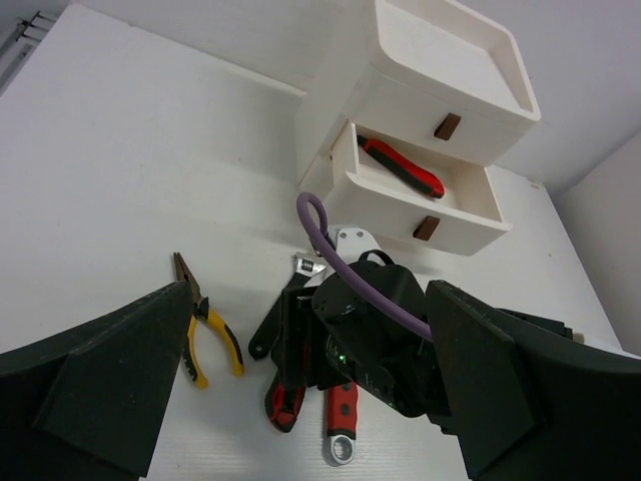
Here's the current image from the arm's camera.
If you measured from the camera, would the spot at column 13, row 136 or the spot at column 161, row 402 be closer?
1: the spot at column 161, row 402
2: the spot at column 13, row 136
1
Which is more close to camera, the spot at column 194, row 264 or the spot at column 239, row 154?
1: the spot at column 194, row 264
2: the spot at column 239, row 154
1
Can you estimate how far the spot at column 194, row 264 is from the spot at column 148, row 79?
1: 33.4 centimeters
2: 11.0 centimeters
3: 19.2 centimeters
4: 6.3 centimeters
1
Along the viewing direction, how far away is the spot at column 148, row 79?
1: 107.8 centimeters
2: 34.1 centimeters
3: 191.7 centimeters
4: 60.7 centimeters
4
